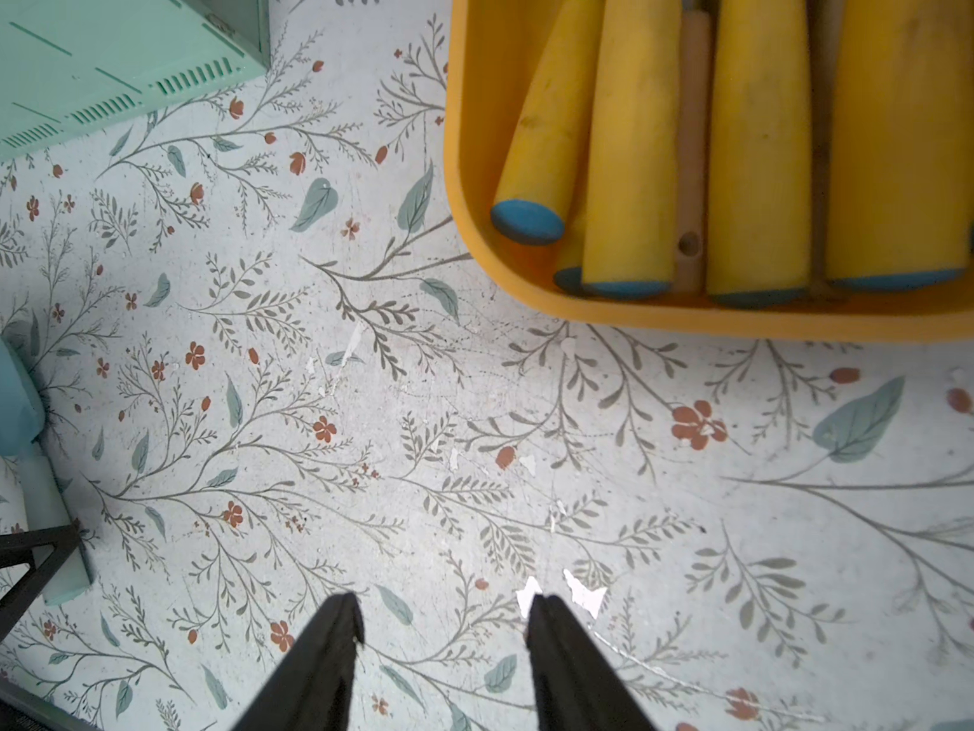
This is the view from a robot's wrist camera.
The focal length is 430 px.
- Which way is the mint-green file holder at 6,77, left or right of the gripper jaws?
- Left.
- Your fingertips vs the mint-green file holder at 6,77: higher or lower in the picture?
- Lower.
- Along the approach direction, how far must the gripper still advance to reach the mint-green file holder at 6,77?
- 21.7 centimetres.
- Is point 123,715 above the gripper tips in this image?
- No.
